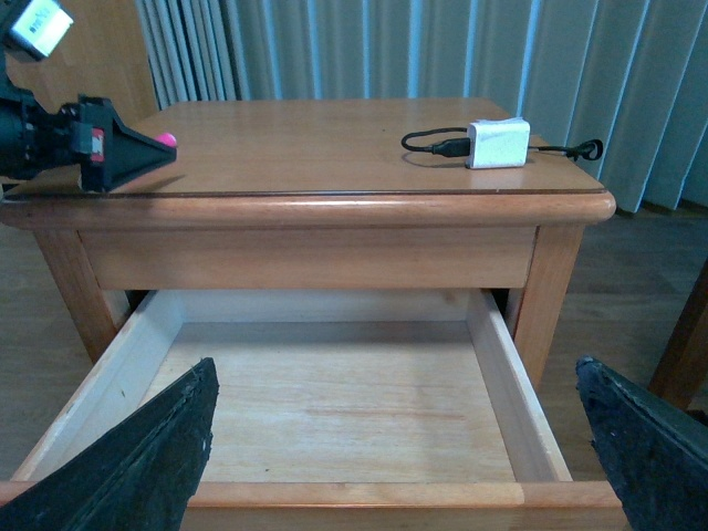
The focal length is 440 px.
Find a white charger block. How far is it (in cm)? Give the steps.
Position in the image: (500, 141)
Opposite edges: (471, 142), (528, 142)
Size in the image = 528 - 471 = 57 px
True size ~ 4.8 cm
Depth = focal length * true size / size in the image = 440 * 4.8 / 57 = 37.1 cm
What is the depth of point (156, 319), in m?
0.44
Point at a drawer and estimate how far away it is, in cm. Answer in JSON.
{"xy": [377, 409], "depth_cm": 40.7}
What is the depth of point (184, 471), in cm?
8.4
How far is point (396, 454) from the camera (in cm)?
36.8
